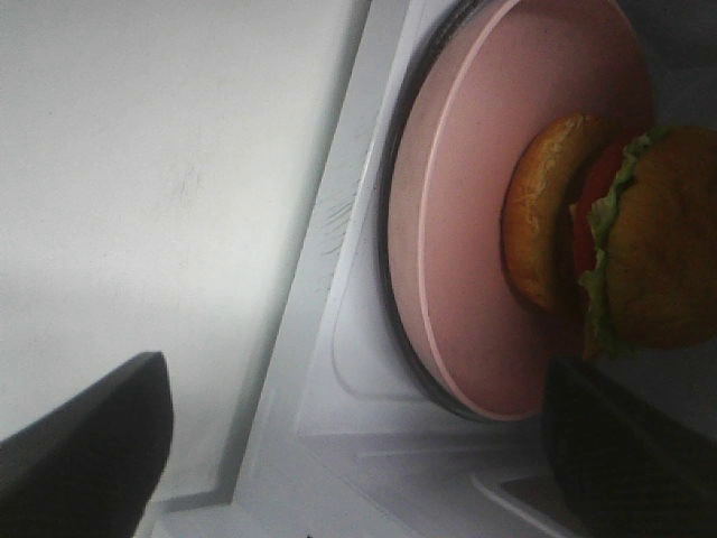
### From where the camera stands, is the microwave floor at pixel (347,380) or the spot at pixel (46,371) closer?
the spot at pixel (46,371)

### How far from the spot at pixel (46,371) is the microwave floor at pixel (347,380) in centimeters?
about 12 cm

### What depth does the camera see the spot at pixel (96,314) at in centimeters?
about 22 cm

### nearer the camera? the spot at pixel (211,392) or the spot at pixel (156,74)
the spot at pixel (156,74)

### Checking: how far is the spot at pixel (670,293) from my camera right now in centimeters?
about 24 cm

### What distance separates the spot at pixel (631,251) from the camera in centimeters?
about 24 cm

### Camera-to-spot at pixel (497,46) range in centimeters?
about 26 cm

